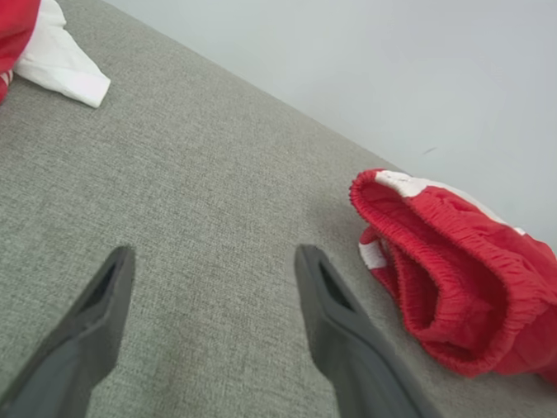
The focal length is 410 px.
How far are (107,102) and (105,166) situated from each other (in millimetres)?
57

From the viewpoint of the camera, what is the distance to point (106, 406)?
4.51 inches

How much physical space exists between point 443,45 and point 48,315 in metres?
0.57

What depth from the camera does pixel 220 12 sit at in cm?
50.7

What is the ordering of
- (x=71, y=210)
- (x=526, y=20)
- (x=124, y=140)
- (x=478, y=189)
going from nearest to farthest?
(x=71, y=210) < (x=124, y=140) < (x=526, y=20) < (x=478, y=189)

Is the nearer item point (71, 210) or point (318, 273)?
point (318, 273)

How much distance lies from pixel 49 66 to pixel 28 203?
85 millimetres

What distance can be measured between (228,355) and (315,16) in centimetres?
47.8

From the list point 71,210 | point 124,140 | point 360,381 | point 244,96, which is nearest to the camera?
point 360,381

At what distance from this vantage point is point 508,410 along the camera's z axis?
8.78 inches

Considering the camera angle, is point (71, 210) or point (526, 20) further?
point (526, 20)

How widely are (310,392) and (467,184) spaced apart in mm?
585

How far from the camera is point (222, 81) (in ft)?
1.11

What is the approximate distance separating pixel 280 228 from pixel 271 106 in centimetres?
17.4

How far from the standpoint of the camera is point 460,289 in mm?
193

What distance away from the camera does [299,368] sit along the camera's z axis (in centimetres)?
16.3

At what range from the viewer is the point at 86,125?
18.8 centimetres

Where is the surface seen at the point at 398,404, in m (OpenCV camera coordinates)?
(0.018, 0.031, 0.066)

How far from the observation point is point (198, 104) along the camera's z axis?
27.0cm

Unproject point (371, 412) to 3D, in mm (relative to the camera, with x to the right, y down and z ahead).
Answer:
(15, 33, 66)

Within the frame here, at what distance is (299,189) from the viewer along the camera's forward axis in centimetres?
25.7

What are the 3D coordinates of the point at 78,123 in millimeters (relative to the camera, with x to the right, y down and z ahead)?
(-98, -43, 187)

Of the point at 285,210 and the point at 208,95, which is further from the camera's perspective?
the point at 208,95
